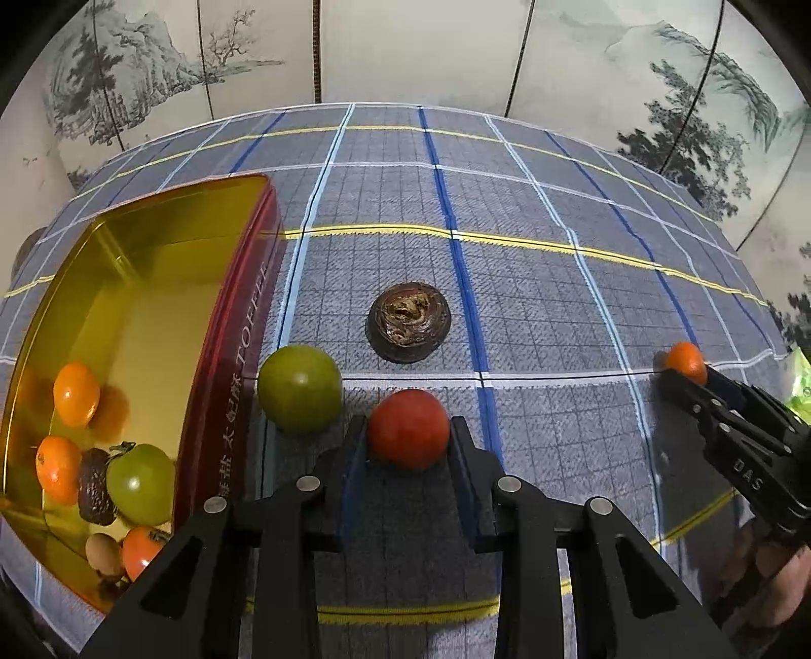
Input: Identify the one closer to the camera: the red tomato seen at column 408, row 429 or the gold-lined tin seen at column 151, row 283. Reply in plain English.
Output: In this photo, of the red tomato seen at column 408, row 429 and the gold-lined tin seen at column 151, row 283, the one closer to the camera is the red tomato.
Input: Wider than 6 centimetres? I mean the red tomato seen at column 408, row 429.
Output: no
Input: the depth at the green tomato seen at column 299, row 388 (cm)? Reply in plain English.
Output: Measured from the camera, the green tomato seen at column 299, row 388 is 11.0 centimetres away.
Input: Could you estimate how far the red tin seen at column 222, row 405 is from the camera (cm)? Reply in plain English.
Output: The depth of the red tin seen at column 222, row 405 is 10.3 centimetres.
